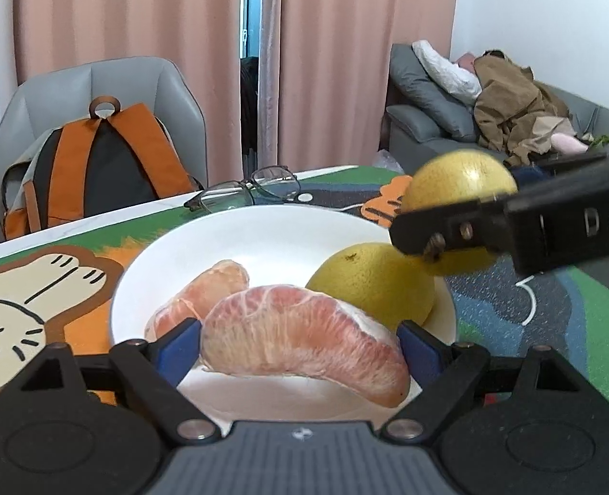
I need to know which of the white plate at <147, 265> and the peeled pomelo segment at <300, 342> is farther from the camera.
The white plate
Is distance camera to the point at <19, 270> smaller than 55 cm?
Yes
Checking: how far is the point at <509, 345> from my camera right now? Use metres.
About 0.219 m
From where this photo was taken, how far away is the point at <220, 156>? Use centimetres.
About 149.8 cm
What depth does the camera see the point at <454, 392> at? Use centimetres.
About 7.0 cm
